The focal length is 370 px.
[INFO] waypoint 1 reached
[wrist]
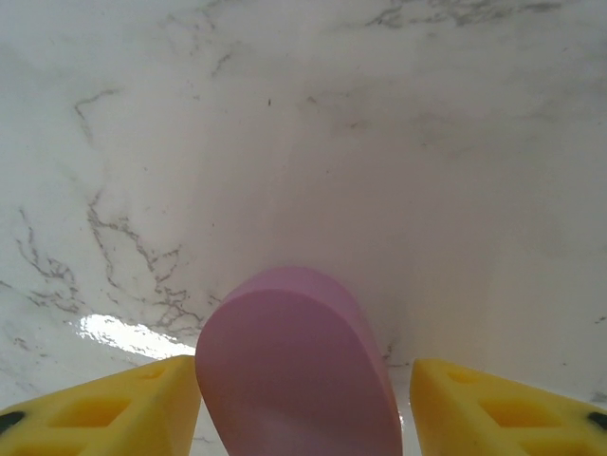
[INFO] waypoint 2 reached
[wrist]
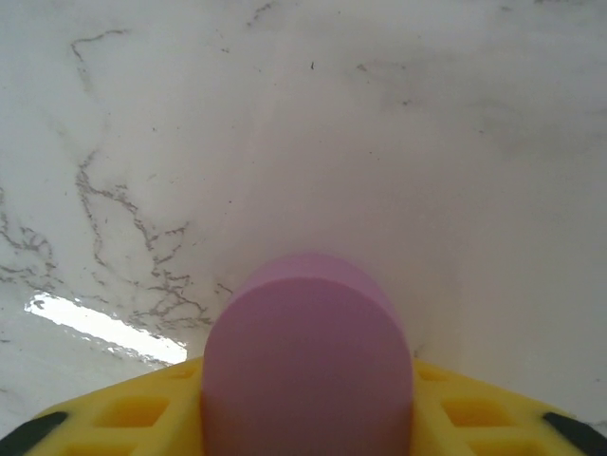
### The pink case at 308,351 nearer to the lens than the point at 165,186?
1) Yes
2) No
1

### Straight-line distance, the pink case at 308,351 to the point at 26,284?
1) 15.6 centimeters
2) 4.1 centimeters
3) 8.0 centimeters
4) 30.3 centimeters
3

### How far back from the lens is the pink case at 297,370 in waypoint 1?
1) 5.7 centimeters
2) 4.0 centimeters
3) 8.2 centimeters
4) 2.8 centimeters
3

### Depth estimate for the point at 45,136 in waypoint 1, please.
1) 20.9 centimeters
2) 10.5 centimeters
2

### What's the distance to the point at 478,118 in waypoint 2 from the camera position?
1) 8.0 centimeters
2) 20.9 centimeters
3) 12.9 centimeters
1

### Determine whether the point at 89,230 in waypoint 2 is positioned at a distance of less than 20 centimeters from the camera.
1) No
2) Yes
2

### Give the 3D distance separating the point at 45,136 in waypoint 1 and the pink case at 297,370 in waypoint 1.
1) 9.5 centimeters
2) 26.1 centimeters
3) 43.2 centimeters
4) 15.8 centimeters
1

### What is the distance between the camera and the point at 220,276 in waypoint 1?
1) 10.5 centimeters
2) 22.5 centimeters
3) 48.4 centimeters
1

